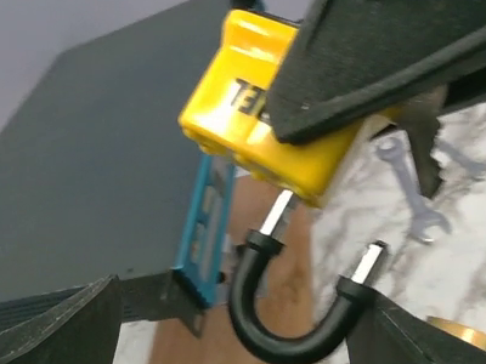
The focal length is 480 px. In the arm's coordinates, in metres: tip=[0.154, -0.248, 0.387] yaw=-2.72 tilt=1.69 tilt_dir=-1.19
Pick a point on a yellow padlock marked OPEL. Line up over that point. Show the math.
Yellow padlock marked OPEL: pixel (224, 118)
Where the gripper would land: below the picture
Error right in the picture ~ 0.019 m
Error up in the picture ~ 0.008 m
Picture right, in the arm's axes = (cos(yaw), sin(yaw)) = (cos(-2.72), sin(-2.72)) = (-0.912, -0.409)
Picture up, in the arm's axes = (-sin(yaw), cos(yaw)) = (0.409, -0.912)
Move = error right * picture right + error up * picture up = 0.019 * (-0.912, -0.409) + 0.008 * (0.409, -0.912) = (-0.014, -0.015) m
Goal = tip + move = (0.154, -0.248) + (-0.014, -0.015) = (0.140, -0.263) m
Length of the move = sqrt((-0.014)**2 + (-0.015)**2) = 0.021 m
Already lined up (within 0.02 m)? 0.021 >= 0.02, so no
